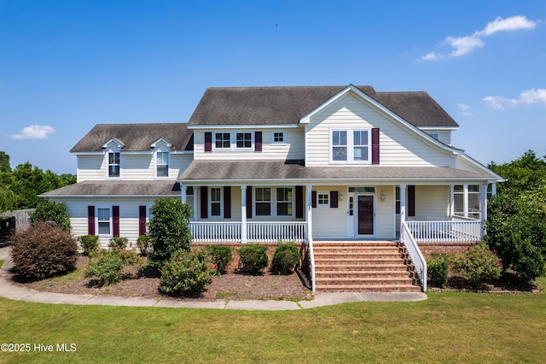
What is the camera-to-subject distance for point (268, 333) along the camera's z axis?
813 centimetres

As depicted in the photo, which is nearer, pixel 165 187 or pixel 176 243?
pixel 176 243

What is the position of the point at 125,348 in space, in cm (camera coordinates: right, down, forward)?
(-343, 387, 734)

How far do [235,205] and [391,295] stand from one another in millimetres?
9160

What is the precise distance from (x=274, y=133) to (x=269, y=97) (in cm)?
333

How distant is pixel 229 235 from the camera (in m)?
15.5

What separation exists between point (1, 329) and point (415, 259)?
13857mm

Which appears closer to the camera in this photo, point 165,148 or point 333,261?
point 333,261

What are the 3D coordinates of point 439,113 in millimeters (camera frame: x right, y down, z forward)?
(10876, -4478, 20516)

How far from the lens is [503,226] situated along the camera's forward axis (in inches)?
504

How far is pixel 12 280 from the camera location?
13.3 metres

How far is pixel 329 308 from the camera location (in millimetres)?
9953

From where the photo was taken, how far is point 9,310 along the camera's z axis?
9.99 metres

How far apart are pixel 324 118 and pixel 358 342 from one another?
11.0m

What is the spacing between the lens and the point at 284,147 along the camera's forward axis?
17703 millimetres

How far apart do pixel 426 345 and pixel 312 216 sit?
892cm

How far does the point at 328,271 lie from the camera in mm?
12688

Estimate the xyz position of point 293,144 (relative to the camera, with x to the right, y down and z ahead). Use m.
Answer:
(1.18, -2.09, 17.70)

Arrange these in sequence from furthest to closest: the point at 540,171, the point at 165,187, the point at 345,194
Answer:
the point at 540,171 > the point at 165,187 > the point at 345,194

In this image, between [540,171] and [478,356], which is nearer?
[478,356]

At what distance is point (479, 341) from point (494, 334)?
2.42ft

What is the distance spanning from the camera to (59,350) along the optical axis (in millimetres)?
7301

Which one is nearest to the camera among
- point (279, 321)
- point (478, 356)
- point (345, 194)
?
point (478, 356)
